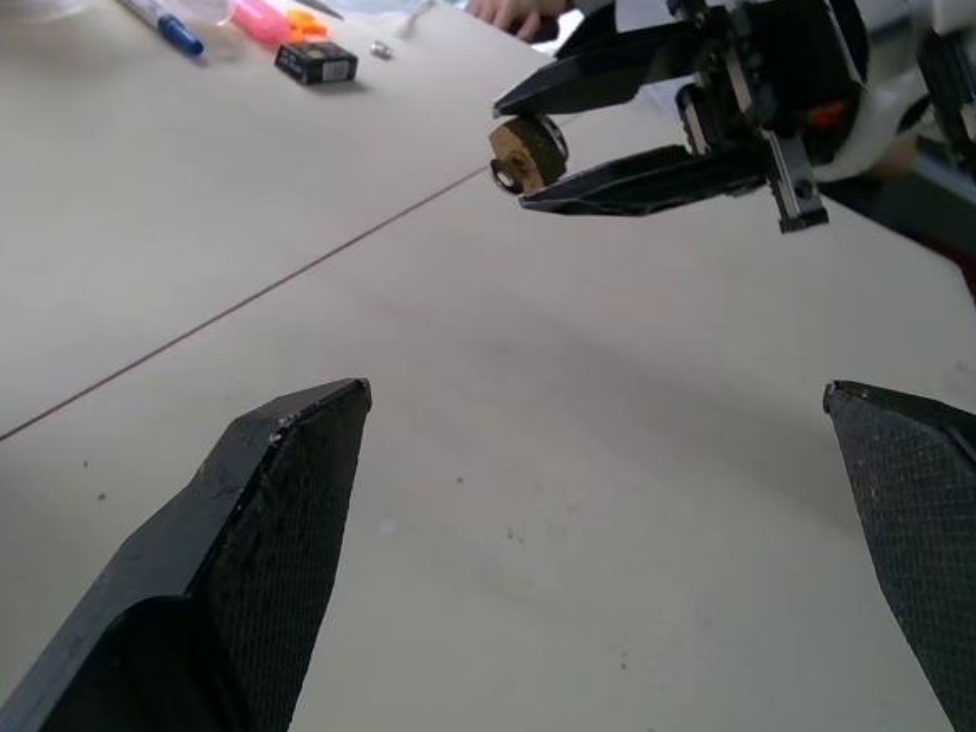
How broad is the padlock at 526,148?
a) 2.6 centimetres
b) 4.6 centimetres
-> a)
